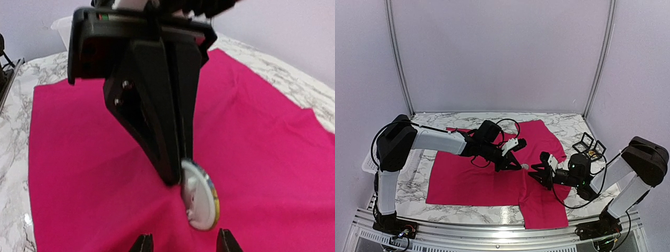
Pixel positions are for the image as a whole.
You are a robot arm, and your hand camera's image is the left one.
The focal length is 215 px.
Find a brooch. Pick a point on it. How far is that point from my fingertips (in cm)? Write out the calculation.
Where the fingertips would meet: pixel (179, 243), depth ≈ 9.4 cm
Brooch: pixel (199, 202), depth ≈ 10.6 cm
Ahead = object depth - fingertip depth = 10.6 - 9.4 = 1.2 cm
Right of the fingertips ≈ 1.0 cm
Down from the fingertips ≈ -1.8 cm
Total distance = sqrt(ahead^2 + right^2 + down^2) = sqrt(1.2^2 + 1.0^2 + (-1.8)^2) = 2.4 cm
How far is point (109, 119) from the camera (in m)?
0.293
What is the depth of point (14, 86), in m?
0.400
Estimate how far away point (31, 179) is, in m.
0.205
